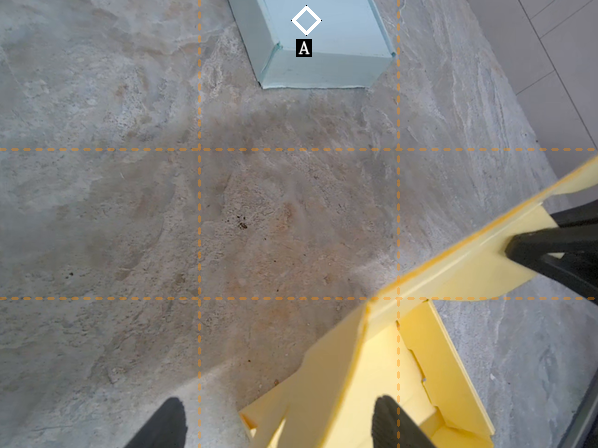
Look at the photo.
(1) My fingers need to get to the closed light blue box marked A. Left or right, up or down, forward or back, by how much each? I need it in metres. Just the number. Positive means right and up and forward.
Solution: [0.029, 0.123, 0.270]
